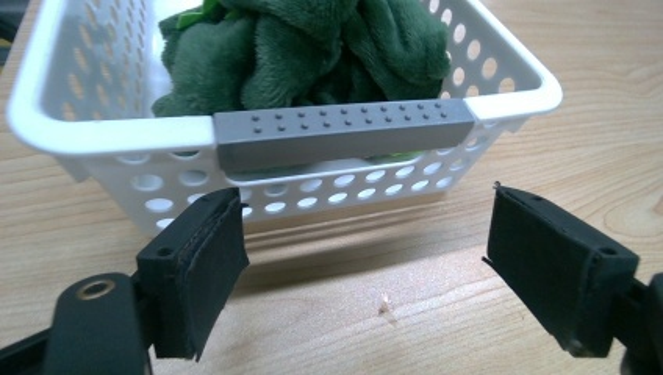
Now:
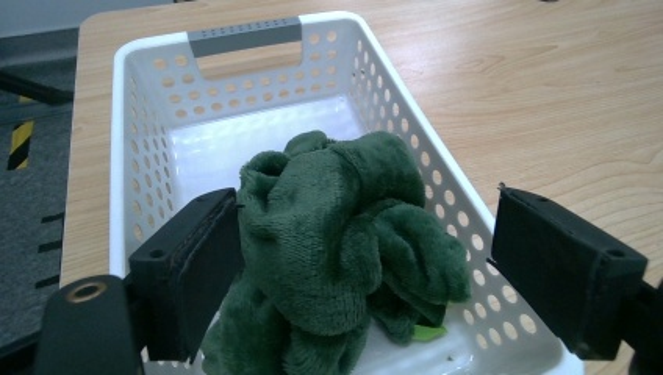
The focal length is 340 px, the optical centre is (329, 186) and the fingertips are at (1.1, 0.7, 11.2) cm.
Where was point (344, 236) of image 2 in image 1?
out of view
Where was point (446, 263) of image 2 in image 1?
[426, 26]
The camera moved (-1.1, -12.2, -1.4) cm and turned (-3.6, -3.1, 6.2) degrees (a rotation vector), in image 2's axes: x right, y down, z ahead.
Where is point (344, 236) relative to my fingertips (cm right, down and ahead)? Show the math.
Match in image 1: out of view, so can't triangulate
Depth ~ 13.8 cm
Right of the camera = (x - centre x) * depth / focal length = (344 - 329) * 13.8 / 340 = 0.6 cm
Down from the camera = (y - centre y) * depth / focal length = (236 - 186) * 13.8 / 340 = 2.0 cm
From the fingertips = (right, down, depth) - fingertips = (0.6, 2.0, 13.8) - (1.1, 0.7, 11.2) = (-0.5, 1.3, 2.6) cm
Between the fingers? no
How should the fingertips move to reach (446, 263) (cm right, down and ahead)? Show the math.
Match in image 1: (426, 26)
Lens distortion: small
Without the rotation = (426, 26) rotated by (3.6, 3.1, -6.2) degrees = (430, -15)
Disparity in y = -15 - 263 = -278 px
Pixels from centre = -15 - 186 = -201 px
Depth = (focal length * move down - pixels from centre * move ahead) / disparity = (340 * (-12.2) - (-201) * (-1.4)) / (-278) = (-4148 - 281.4) / (-278) = -4429.4 / (-278) = 15.9 cm
Right of the camera = (x - centre x) * depth / focal length = (446 - 329) * 15.9 / 340 = 5.5 cm
Down from the camera = (y - centre y) * depth / focal length = (263 - 186) * 15.9 / 340 = 3.6 cm
From the fingertips = (right, down, depth) - fingertips = (5.5, 3.6, 15.9) - (1.1, 0.7, 11.2) = (4.4, 2.9, 4.7) cm
Between the fingers? no
